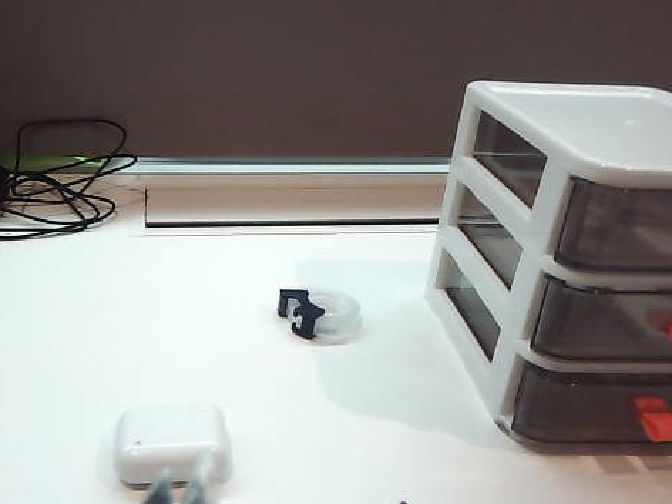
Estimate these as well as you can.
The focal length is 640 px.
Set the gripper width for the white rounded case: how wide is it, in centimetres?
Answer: 3.8
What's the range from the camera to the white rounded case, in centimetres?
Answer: 30.3
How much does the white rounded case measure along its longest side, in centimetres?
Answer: 5.4
